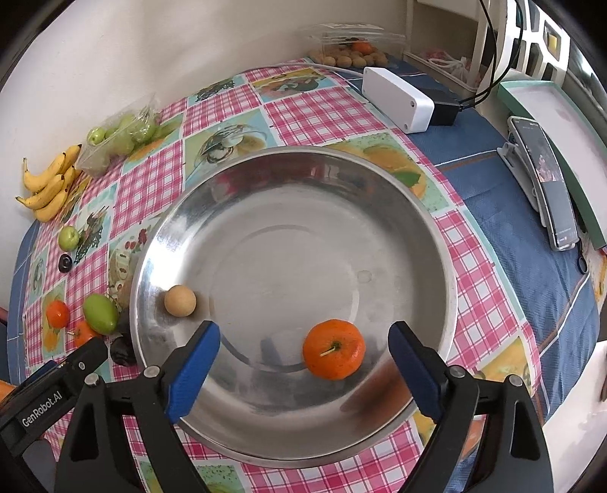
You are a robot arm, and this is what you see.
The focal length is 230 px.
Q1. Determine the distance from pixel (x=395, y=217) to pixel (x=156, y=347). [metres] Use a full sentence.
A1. In the real scene, pixel (x=395, y=217) and pixel (x=156, y=347) are separated by 0.207 meters, point to point.

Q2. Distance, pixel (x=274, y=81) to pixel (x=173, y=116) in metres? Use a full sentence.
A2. The direct distance between pixel (x=274, y=81) and pixel (x=173, y=116) works out to 0.196 meters.

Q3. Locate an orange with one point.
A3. (x=334, y=354)

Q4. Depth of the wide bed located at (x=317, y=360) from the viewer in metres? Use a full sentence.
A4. I don't see a wide bed.

